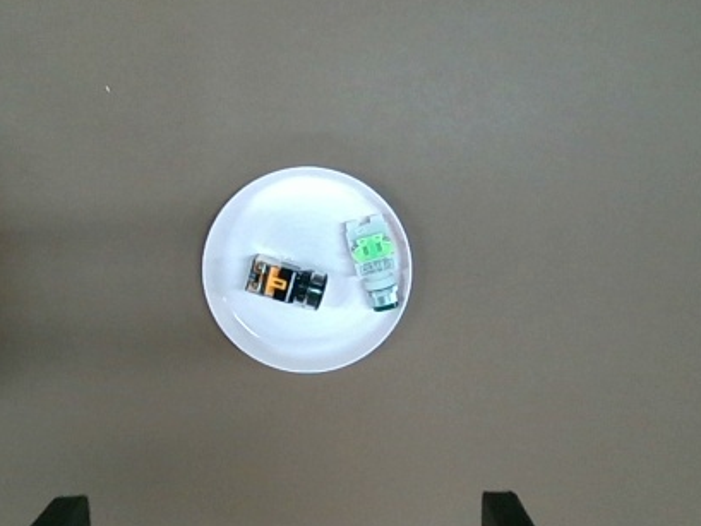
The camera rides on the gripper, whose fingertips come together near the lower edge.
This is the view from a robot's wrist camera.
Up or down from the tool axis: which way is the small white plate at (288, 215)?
Up
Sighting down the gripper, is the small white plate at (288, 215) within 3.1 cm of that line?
No
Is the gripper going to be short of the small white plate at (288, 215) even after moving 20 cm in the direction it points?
Yes
